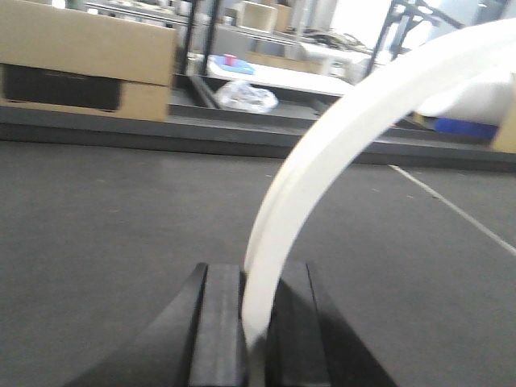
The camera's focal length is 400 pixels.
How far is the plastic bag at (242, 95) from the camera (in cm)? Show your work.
Actual size ≈ 28.0 cm
Edge pixels: (217, 91), (277, 101)
Apparent size = √((277 − 217)² + (101 − 91)²) = 61 px
Depth = focal length × actual size / apparent size = 400 × 28.0 / 61 = 183.6 cm
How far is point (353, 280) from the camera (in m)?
0.694
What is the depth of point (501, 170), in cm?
151.3
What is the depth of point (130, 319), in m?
0.516
